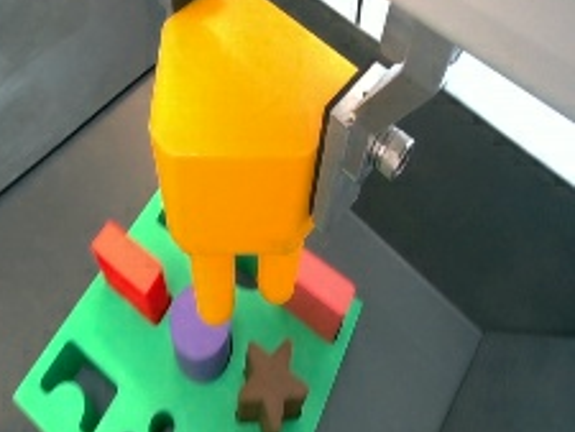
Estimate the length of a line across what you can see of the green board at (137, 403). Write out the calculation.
True size ≈ 25.6 cm
Endpoints: (19, 388), (316, 426)
Apparent size = √((316 − 19)² + (426 − 388)²) = 299 px
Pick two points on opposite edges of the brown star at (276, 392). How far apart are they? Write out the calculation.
True size ≈ 4.8 cm
Endpoints: (243, 386), (306, 398)
Apparent size = √((306 − 243)² + (398 − 386)²) = 64 px
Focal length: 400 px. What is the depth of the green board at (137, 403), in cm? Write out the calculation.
Depth = focal length × true size ÷ apparent size = 400 × 25.6 ÷ 299 = 34.2 cm
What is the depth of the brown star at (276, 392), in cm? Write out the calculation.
Depth = focal length × true size ÷ apparent size = 400 × 4.8 ÷ 64 = 30.0 cm
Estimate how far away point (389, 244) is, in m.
0.468
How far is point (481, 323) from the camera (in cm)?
42.4
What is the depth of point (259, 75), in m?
0.125
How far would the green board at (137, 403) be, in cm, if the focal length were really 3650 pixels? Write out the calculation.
Depth = focal length × true size ÷ apparent size = 3650 × 25.6 ÷ 299 = 312.5 cm
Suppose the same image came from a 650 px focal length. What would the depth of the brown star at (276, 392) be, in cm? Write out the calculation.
Depth = focal length × true size ÷ apparent size = 650 × 4.8 ÷ 64 = 48.8 cm
